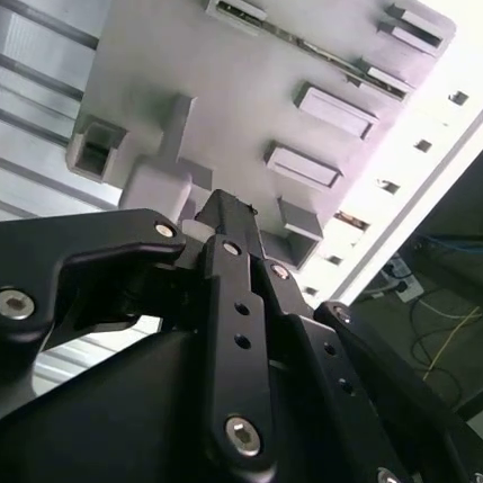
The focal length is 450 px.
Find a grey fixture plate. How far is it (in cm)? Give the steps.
Location: (161, 48)
Opposite edges: (102, 36), (391, 126)
Size in the image = sqrt((391 - 102)^2 + (126 - 36)^2) = 303 px
Actual size: about 21.6 cm
Depth = focal length * actual size / size in the image = 450 * 21.6 / 303 = 32.1 cm
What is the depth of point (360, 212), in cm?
37.3
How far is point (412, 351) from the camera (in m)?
1.586
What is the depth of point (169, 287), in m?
0.115
